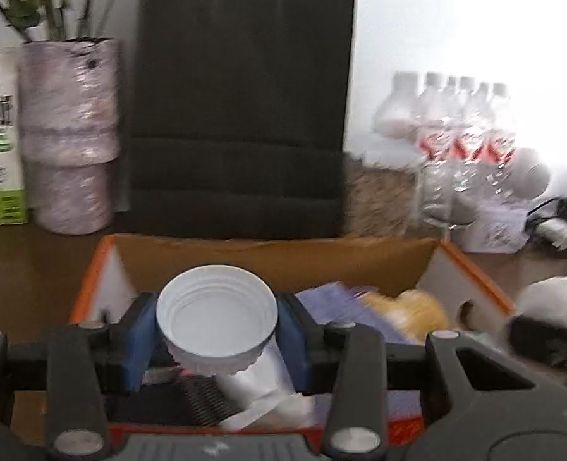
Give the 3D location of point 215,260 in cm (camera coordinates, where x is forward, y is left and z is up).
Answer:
(43.2, 6.3, -2.8)

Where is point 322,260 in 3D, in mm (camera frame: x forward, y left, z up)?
(454, -38, -29)

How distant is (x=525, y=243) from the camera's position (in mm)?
633

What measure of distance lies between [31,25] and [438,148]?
1.810 ft

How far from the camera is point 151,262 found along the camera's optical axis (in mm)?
423

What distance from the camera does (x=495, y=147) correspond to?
669mm

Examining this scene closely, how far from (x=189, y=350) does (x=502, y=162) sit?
2.219 feet

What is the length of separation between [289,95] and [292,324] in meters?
0.449

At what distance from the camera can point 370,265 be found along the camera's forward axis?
467mm

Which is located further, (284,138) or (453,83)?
(453,83)

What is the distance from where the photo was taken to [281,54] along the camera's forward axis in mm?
516

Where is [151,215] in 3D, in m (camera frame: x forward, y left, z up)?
(0.561, 0.161, 0.017)

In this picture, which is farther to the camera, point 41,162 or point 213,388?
point 41,162

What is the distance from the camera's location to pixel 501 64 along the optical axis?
672 mm

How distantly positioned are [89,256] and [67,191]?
91 millimetres

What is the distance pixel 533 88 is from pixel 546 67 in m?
0.047

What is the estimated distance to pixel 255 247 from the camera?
43.3 cm

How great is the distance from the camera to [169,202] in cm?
55.8

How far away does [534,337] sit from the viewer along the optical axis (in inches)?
7.17

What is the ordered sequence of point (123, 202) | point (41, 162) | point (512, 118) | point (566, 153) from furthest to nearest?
point (566, 153) → point (512, 118) → point (123, 202) → point (41, 162)

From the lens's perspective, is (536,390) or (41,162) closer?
(536,390)

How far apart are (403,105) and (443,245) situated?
0.938 ft

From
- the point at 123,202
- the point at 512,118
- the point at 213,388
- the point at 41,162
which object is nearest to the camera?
the point at 213,388
